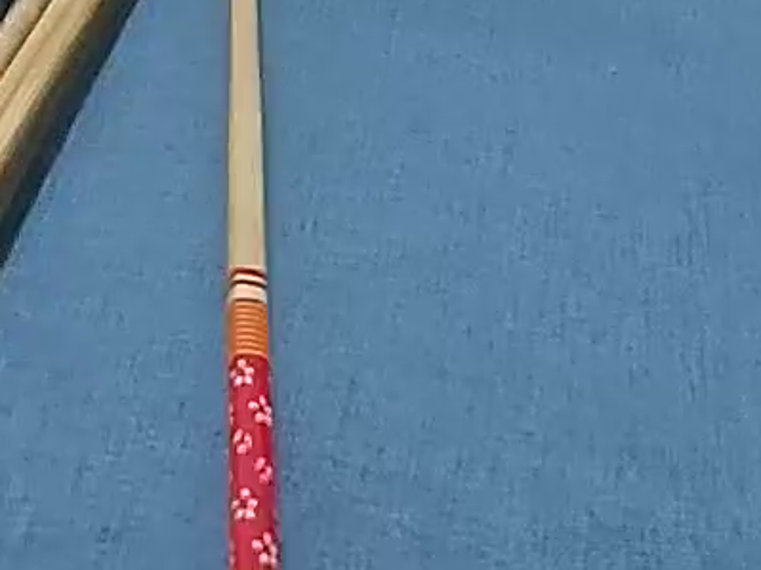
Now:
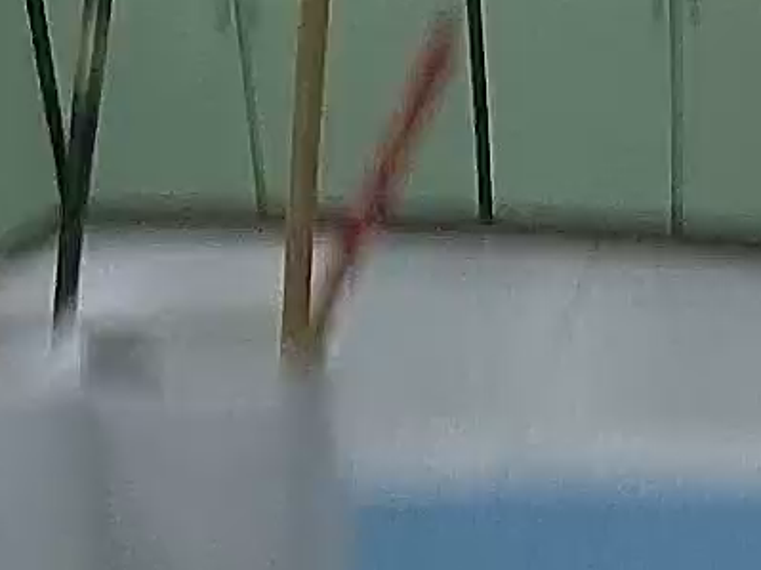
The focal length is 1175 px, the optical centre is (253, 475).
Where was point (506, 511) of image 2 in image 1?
out of view
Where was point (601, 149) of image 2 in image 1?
out of view
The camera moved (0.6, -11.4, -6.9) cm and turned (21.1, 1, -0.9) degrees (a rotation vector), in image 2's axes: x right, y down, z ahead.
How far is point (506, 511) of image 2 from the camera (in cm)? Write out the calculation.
Same point in image 1: out of view, so can't triangulate
Depth by eye: about 45.1 cm
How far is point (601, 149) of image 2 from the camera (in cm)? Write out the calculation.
Same point in image 1: out of view, so can't triangulate
Depth by eye: about 199.4 cm
